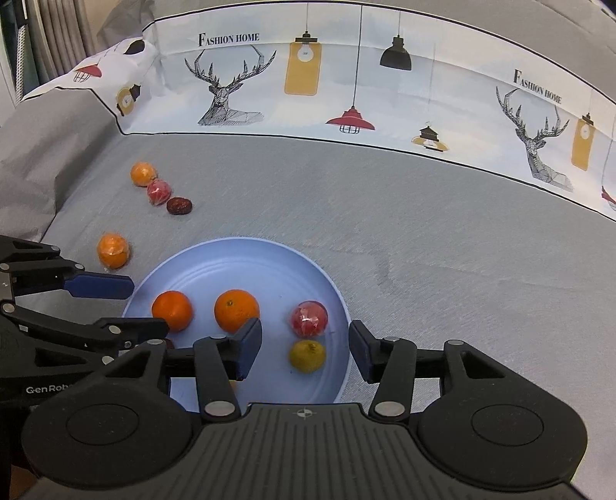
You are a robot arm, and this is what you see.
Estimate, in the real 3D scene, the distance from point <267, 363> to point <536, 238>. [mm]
374mm
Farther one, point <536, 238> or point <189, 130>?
Point <189, 130>
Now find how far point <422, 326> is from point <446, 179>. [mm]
234mm
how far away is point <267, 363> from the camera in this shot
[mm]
221mm
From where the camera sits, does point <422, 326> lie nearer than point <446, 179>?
Yes
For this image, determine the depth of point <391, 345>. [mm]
95mm
